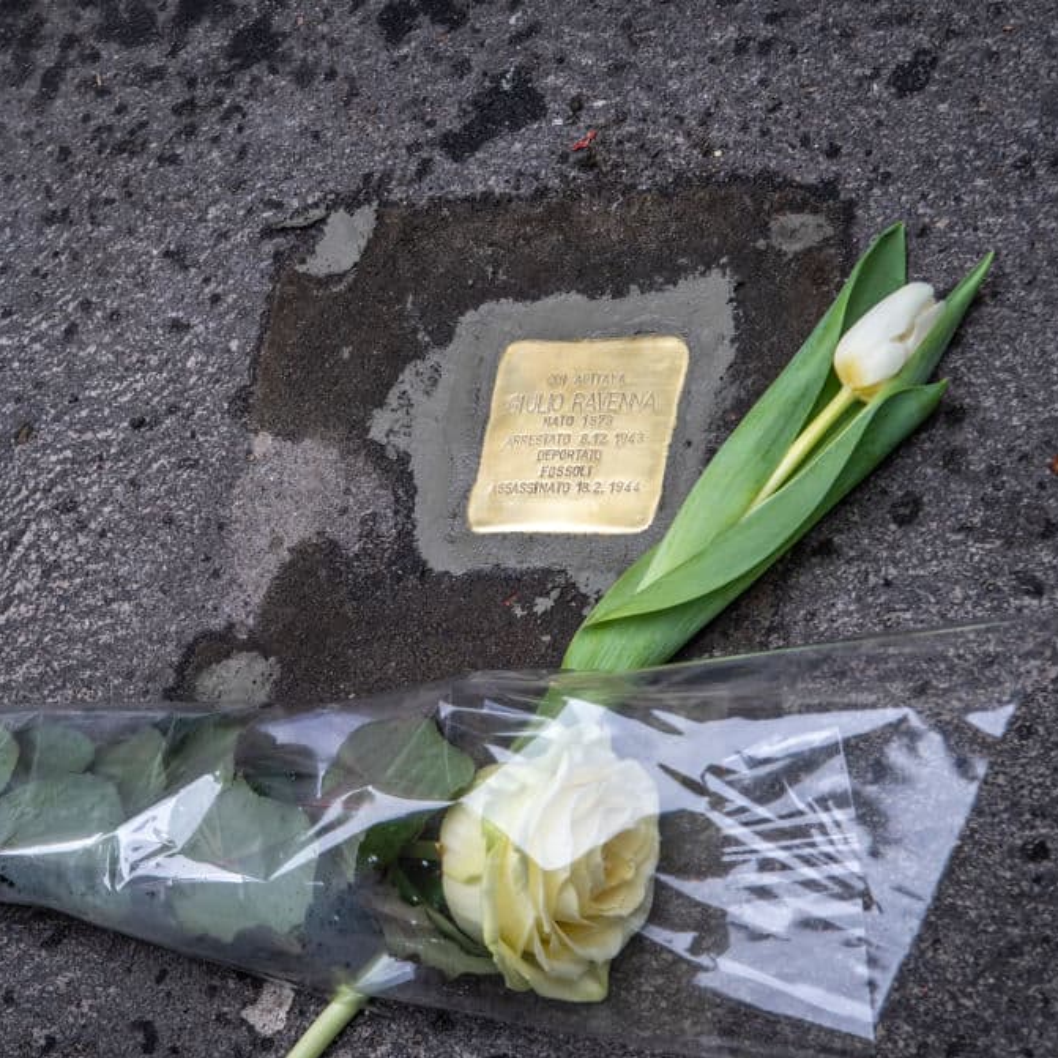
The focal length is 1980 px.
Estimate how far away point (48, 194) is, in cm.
123.9
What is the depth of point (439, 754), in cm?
87.9
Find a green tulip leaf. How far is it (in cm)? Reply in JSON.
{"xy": [699, 612], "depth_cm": 92.7}
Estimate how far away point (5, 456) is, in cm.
117.0
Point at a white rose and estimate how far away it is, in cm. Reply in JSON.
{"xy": [555, 860], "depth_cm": 79.5}
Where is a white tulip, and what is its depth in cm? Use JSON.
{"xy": [863, 366], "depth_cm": 91.5}
